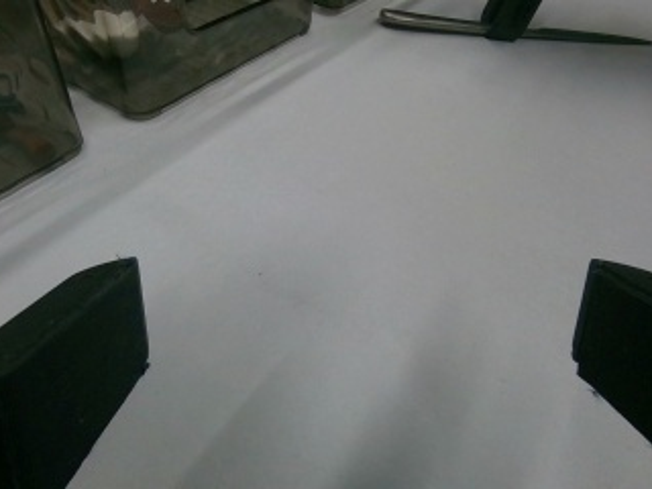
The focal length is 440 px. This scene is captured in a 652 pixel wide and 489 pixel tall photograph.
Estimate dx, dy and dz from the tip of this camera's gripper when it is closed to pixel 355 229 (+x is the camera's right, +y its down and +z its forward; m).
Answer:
(0.004, -0.014, 0.070)

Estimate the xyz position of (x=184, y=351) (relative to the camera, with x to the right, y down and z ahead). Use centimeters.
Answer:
(-4.5, 3.4, 13.8)

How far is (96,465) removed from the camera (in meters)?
0.114

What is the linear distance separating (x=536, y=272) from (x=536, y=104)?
14.0 centimetres

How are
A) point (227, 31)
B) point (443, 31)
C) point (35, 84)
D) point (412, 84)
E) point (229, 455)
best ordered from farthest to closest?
point (443, 31)
point (412, 84)
point (227, 31)
point (35, 84)
point (229, 455)

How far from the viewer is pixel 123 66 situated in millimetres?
187

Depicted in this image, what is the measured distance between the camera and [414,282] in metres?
0.169

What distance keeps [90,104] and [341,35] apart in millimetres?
169

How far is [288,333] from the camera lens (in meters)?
0.148

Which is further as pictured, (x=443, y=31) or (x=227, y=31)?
(x=443, y=31)

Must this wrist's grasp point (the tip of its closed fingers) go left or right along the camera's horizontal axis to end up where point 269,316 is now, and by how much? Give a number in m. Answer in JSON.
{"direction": "left", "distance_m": 0.027}

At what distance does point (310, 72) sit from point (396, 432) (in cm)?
20.6

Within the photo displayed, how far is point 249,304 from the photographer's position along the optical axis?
6.01 inches

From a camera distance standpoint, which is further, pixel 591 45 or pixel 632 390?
pixel 591 45

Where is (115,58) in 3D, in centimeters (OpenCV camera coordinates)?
(-9.0, -7.9, 18.6)

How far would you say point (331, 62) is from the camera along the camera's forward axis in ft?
0.895

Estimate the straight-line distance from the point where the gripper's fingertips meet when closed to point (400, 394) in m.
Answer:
0.050

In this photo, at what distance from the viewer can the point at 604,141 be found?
257 mm

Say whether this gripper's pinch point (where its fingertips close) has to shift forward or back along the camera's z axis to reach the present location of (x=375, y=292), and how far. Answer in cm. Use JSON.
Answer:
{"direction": "forward", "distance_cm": 5.0}

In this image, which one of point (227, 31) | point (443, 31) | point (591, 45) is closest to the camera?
point (227, 31)

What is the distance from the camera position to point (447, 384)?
0.144 m

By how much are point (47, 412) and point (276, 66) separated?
0.239 meters

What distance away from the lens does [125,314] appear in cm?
7.5

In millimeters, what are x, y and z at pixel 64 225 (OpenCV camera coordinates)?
(-98, -7, 163)

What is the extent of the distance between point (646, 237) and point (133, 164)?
9.25 inches

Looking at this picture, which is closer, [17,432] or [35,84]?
[17,432]
